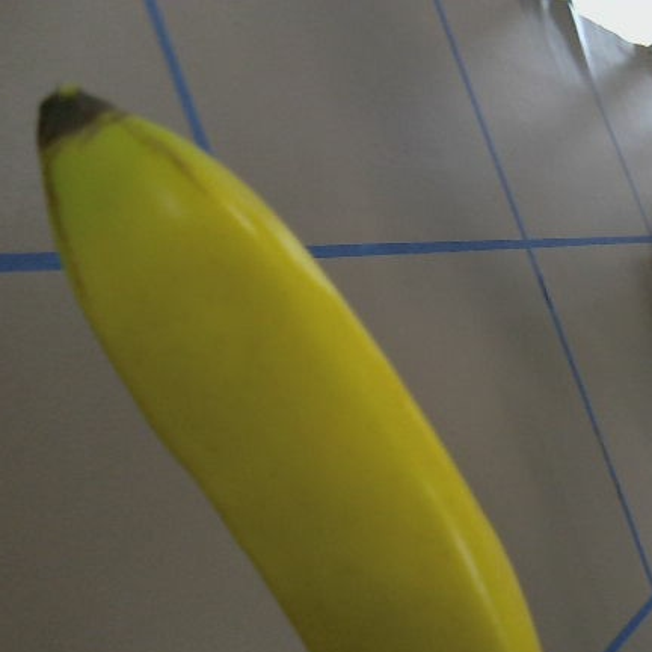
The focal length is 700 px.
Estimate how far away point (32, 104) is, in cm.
38.7
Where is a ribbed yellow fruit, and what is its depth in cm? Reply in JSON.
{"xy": [245, 359], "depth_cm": 10.2}
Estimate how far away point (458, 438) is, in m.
0.575
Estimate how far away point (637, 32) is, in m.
1.370
